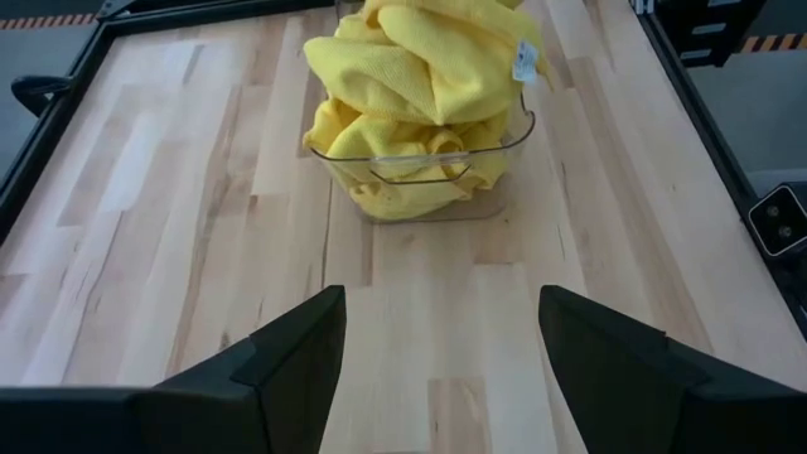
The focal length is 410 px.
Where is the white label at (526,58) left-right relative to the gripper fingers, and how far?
right by 7.1 cm
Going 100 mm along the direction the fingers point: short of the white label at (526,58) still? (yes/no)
yes
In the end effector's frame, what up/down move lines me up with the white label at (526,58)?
up by 7.1 cm
